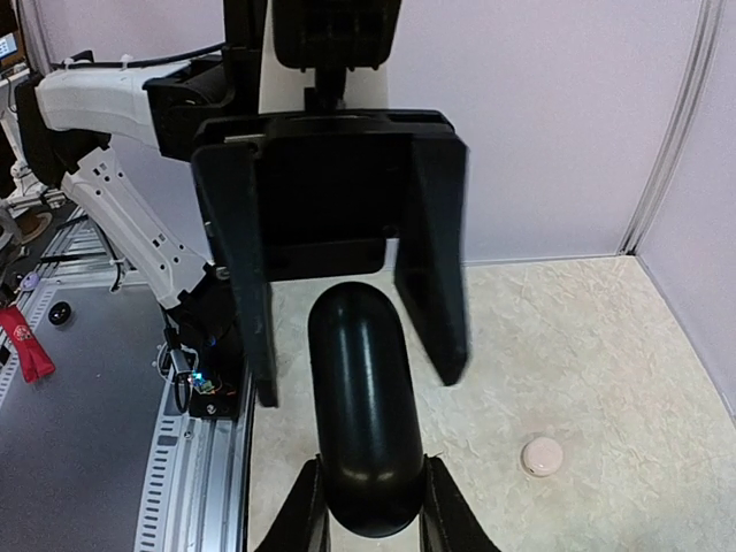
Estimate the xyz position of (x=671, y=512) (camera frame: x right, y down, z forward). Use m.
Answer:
(0.379, 0.299, 0.327)

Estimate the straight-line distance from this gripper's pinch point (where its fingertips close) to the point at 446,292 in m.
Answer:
0.057

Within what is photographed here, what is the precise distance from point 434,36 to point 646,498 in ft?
2.132

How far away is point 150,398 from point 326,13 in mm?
538

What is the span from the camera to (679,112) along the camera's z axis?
1.640ft

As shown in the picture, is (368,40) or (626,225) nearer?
(368,40)

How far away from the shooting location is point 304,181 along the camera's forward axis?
5.51 inches

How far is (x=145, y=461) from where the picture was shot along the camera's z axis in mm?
403

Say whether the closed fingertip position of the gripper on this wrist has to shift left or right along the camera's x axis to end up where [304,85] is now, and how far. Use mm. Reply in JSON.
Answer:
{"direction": "left", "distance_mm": 28}

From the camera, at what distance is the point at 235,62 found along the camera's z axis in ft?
0.637

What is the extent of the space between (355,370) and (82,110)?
1.131 feet

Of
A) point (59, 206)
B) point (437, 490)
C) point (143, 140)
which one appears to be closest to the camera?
point (437, 490)

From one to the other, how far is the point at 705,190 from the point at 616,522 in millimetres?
537

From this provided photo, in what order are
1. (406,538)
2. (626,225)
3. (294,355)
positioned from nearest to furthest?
(406,538), (294,355), (626,225)

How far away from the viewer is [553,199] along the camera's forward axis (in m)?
0.637

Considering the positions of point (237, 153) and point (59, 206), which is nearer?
point (237, 153)

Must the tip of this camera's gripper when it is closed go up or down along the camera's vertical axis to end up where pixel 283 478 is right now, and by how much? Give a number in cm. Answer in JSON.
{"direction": "down", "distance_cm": 18.3}

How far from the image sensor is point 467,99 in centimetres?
50.6

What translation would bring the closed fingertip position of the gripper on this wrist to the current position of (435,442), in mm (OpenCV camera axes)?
(77, 148, 342)

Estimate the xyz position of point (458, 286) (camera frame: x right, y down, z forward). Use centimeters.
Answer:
(2.7, 0.4, 11.7)

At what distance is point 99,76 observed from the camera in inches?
9.42

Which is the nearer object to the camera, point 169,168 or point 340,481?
point 340,481

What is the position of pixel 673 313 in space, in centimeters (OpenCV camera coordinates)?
(57.1, 7.4, 58.4)

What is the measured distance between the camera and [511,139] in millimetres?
554

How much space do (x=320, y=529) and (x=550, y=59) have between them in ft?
1.955

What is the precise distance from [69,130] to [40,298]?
1.679 feet

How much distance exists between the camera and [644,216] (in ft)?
2.127
